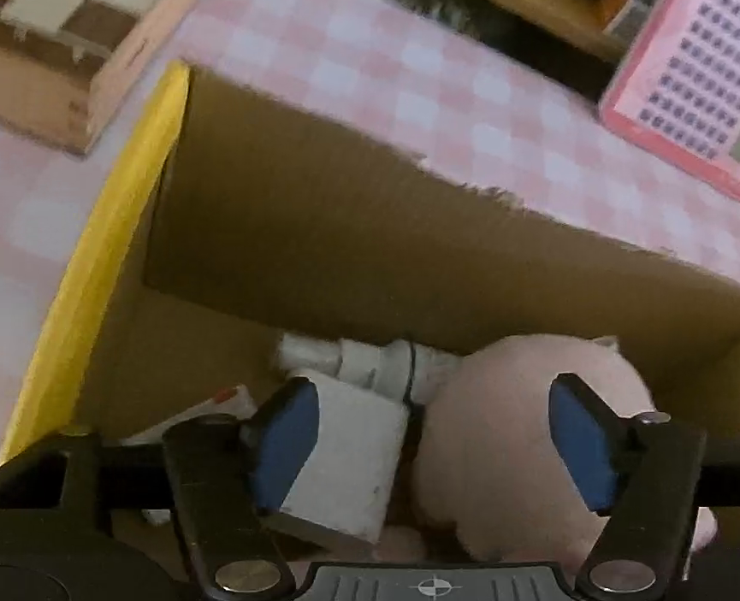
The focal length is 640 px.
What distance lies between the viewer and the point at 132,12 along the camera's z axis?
25.1 cm

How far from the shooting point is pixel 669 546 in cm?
6.4

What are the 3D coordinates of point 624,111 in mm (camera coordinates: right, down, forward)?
(186, -138, 430)

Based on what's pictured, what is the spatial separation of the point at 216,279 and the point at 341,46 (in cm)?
20.7

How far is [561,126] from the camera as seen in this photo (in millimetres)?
418

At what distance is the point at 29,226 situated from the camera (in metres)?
0.238

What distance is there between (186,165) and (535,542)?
146 mm

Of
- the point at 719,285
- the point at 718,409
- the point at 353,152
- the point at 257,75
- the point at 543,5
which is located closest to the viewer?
the point at 353,152

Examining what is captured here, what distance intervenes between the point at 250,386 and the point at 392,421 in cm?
6.2

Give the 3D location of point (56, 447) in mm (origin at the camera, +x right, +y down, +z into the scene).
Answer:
(-49, 24, 90)

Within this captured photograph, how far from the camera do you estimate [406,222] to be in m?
0.192

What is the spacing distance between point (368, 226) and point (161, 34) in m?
0.185

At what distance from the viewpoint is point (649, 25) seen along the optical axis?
1.294 feet

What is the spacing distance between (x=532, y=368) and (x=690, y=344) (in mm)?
86

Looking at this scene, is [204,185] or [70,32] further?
[70,32]

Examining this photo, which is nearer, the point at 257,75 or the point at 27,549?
the point at 27,549

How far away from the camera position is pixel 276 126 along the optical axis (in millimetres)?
166

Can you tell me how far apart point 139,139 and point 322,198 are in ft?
0.204

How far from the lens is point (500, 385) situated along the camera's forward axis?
190 millimetres

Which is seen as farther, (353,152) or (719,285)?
(719,285)

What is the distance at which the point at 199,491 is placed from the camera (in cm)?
8.1

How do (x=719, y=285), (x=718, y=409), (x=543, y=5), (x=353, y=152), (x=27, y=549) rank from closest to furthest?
(x=27, y=549) → (x=353, y=152) → (x=719, y=285) → (x=718, y=409) → (x=543, y=5)

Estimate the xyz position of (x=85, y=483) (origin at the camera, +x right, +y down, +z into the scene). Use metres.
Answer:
(-0.040, 0.026, 0.081)
